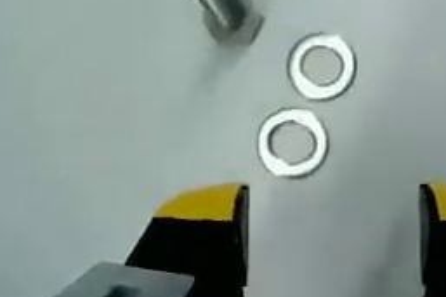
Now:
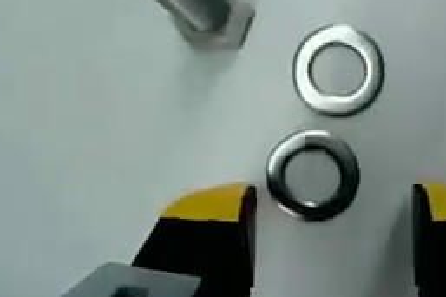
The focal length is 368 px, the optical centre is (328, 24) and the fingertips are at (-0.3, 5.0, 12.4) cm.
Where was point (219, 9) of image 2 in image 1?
[237, 12]
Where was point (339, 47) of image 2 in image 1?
[324, 49]
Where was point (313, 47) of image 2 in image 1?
[305, 47]
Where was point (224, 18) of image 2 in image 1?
[241, 20]
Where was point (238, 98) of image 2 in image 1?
[244, 82]
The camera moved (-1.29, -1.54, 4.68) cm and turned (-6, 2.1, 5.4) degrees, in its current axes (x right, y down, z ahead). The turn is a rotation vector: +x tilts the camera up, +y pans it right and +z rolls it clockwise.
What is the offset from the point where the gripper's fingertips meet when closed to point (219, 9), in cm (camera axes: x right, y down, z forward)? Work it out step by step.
Same point in image 1: (237, 12)
Lens distortion: small
With the camera's turn undone = (237, 12) rotated by (6, -2.1, -5.4) degrees = (219, -18)
Shift in y = -18 − 9 = -27 px
Pixels from centre = -18 − 24 = -42 px
Depth = (focal length × move down − pixels from centre × move ahead) ÷ shift = (368 × (-1.54) − (-42) × 4.68) ÷ (-27) = (-566.72 − (-196.56)) ÷ (-27) = -370.16 ÷ (-27) = 13.7 cm
Right of the camera = (x − centre x) × depth ÷ focal length = (219 − 328) × 13.7 ÷ 368 = -4.1 cm
Down from the camera = (y − centre y) × depth ÷ focal length = (9 − 24) × 13.7 ÷ 368 = -0.6 cm
From the fingertips = (right, down, depth) − fingertips = (-4.1, -0.6, 13.7) − (-0.3, 5.0, 12.4) = (-3.8, -5.6, 1.3) cm
Would the fingertips close on that exact spot? no
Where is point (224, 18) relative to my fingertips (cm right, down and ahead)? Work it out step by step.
Same point in image 1: (241, 20)
Lens distortion: small
With the camera's turn undone = (241, 20) rotated by (6, -2.1, -5.4) degrees = (224, -10)
Shift in y = -10 − 18 = -28 px
Pixels from centre = -10 − 24 = -34 px
Depth = (focal length × move down − pixels from centre × move ahead) ÷ shift = (368 × (-1.54) − (-34) × 4.68) ÷ (-28) = (-566.72 − (-159.12)) ÷ (-28) = -407.6 ÷ (-28) = 14.6 cm
Right of the camera = (x − centre x) × depth ÷ focal length = (224 − 328) × 14.6 ÷ 368 = -4.1 cm
Down from the camera = (y − centre y) × depth ÷ focal length = (18 − 24) × 14.6 ÷ 368 = -0.2 cm
From the fingertips = (right, down, depth) − fingertips = (-4.1, -0.2, 14.6) − (-0.3, 5.0, 12.4) = (-3.8, -5.2, 2.2) cm
Would the fingertips close on that exact spot? no
